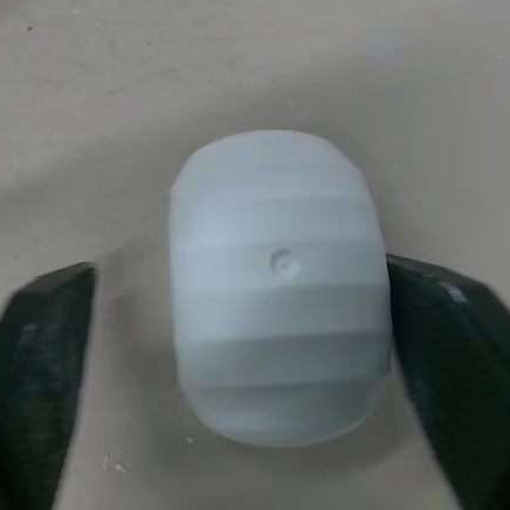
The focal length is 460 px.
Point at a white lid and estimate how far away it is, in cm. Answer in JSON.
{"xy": [280, 288], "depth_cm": 7.9}
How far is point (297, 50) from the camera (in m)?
0.116
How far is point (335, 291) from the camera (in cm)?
7.9
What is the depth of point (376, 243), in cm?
8.4
